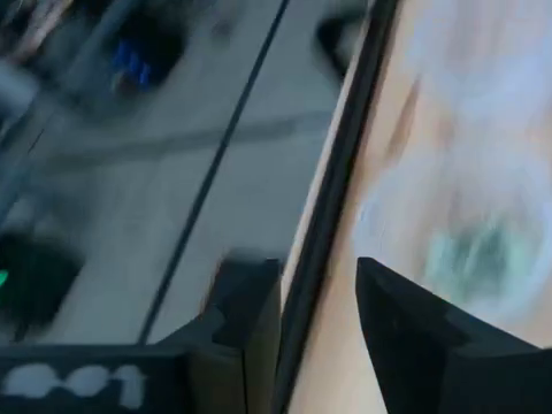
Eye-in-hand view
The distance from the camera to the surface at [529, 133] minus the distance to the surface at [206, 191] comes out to -170.7 cm.
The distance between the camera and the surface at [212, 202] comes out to 190.5 cm.
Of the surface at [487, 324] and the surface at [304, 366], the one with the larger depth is the surface at [304, 366].
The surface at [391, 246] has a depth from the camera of 29.8 cm.
